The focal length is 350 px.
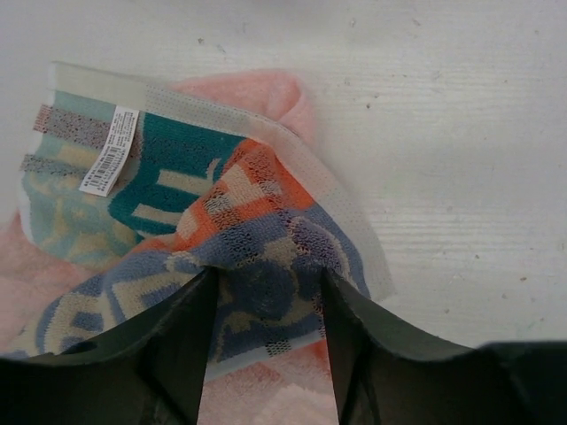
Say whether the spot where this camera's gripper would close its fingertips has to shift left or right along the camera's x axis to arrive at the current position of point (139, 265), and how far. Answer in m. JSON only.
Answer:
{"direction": "left", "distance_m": 0.053}

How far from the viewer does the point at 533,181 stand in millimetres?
199

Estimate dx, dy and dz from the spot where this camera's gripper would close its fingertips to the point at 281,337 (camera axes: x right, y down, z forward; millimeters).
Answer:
(5, 29, 1)

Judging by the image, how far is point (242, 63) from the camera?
0.192 metres

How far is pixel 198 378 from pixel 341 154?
0.460ft

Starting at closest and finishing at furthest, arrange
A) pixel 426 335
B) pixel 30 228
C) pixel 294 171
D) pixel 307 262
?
pixel 426 335 → pixel 307 262 → pixel 294 171 → pixel 30 228

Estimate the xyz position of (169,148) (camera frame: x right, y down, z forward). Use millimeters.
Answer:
(-67, -38, 193)

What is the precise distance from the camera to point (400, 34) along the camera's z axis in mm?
186

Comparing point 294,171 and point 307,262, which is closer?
point 307,262

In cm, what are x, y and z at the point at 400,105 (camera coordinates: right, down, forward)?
(6.3, -6.2, 19.4)

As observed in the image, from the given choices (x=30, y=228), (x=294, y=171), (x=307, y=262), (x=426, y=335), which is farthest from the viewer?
(x=30, y=228)

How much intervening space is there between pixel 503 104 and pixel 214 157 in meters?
0.163

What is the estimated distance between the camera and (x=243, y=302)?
145 millimetres

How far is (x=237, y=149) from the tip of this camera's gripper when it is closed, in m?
0.071

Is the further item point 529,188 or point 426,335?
point 529,188

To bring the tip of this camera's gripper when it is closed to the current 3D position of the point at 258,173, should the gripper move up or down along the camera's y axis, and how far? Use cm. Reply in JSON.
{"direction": "up", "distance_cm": 4.3}

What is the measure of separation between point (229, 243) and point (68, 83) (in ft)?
0.485

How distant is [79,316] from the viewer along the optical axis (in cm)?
15.9

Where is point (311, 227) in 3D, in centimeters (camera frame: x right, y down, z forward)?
(0.9, 0.5, 14.4)

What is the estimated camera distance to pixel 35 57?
20.0 centimetres

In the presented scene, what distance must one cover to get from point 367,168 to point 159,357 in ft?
0.520

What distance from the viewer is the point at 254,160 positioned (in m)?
0.158

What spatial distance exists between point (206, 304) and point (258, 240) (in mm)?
31

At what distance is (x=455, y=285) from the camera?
0.217 meters

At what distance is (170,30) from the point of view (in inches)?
7.57

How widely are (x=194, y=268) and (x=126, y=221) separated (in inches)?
2.49
